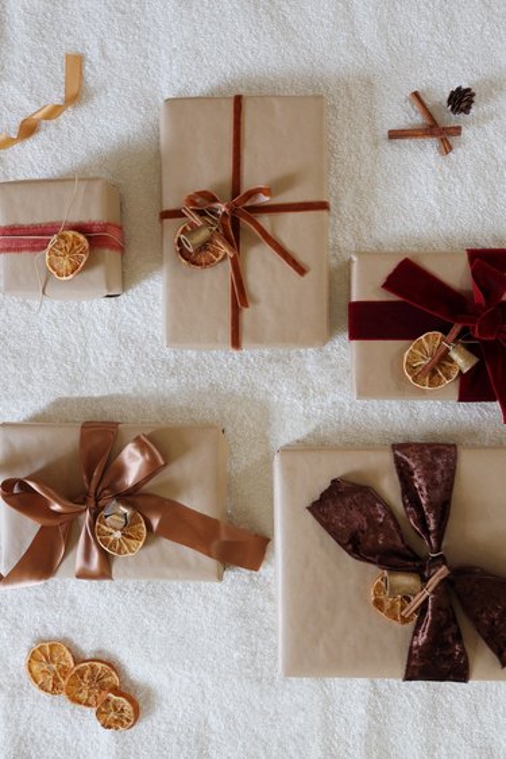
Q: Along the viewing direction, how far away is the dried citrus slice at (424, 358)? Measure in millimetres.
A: 1058 mm.
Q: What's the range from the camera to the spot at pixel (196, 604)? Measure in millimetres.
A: I'd estimate 1140 mm.
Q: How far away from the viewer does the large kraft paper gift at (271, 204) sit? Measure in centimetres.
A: I'd estimate 107.0 cm.
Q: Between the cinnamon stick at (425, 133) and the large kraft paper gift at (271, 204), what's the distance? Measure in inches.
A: roughly 7.2 in
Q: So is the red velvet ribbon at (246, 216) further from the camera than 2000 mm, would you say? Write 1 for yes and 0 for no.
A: 0
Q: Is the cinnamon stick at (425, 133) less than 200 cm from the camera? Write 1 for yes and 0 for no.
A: 1
